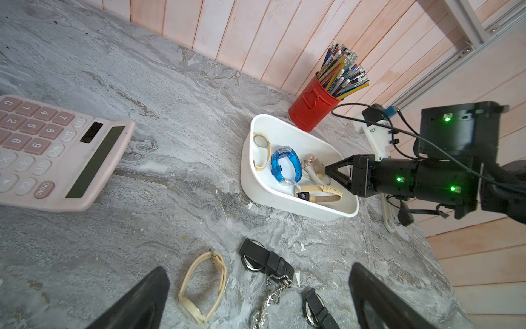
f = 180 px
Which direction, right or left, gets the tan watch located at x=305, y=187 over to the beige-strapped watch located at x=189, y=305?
left
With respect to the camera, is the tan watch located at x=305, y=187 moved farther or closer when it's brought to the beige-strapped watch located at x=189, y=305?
closer
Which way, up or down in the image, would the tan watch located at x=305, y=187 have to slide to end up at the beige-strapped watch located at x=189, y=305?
down
